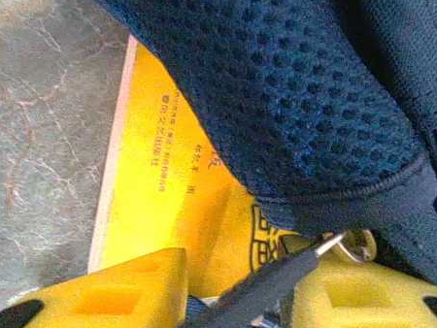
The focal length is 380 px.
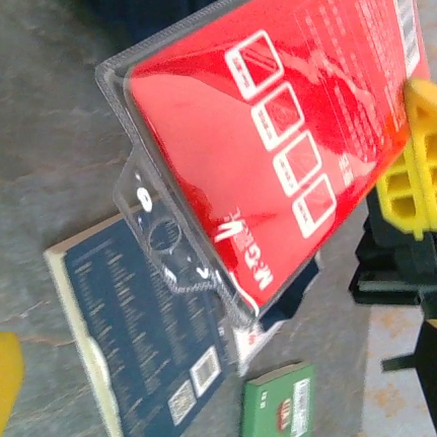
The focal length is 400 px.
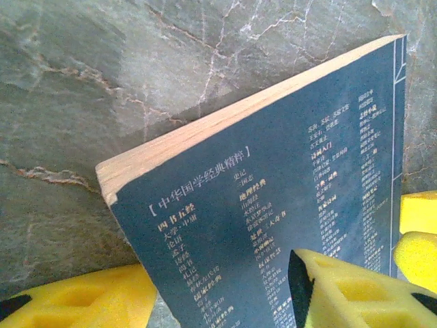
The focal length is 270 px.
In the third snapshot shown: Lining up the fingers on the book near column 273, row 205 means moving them 18 mm to the right and 20 mm up.
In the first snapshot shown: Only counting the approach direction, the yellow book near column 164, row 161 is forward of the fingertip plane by 51 mm.
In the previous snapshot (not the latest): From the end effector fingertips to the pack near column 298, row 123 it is 69 mm.
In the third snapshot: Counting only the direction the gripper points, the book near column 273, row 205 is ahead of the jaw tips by 6 mm.
